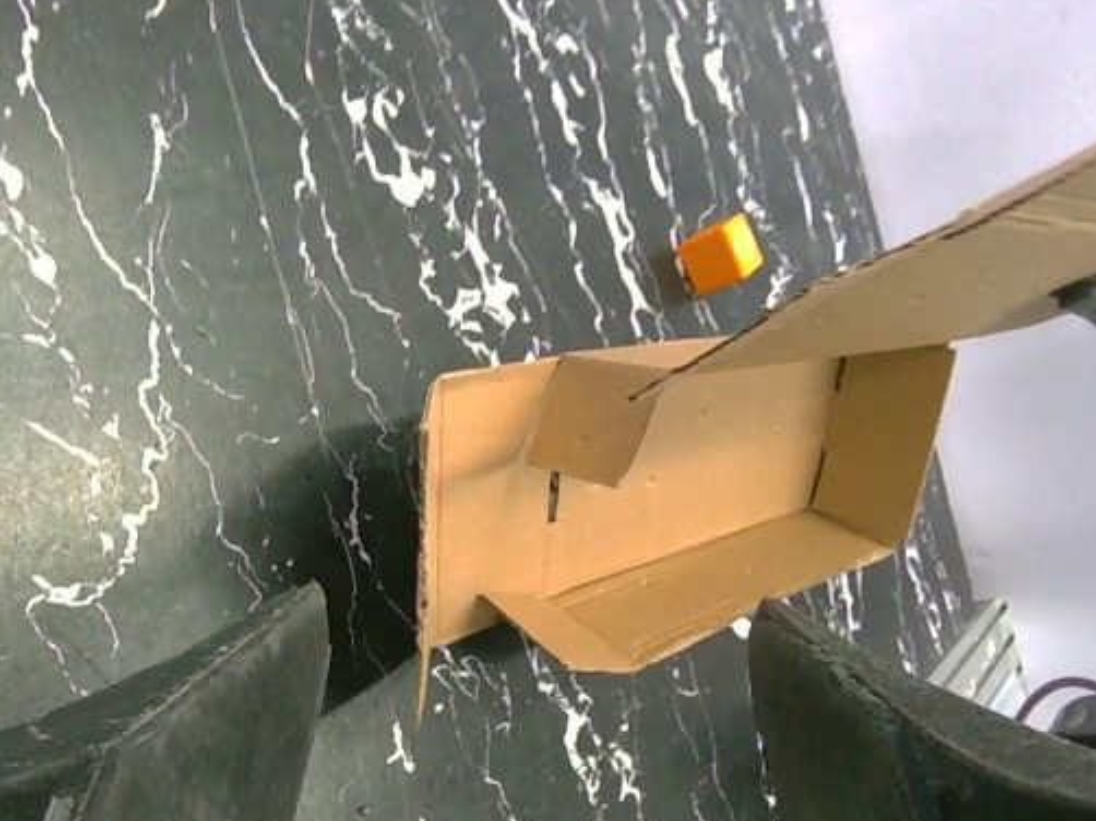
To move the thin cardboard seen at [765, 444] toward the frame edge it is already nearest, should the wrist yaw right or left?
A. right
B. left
B

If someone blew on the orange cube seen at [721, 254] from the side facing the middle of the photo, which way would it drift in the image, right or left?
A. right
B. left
A

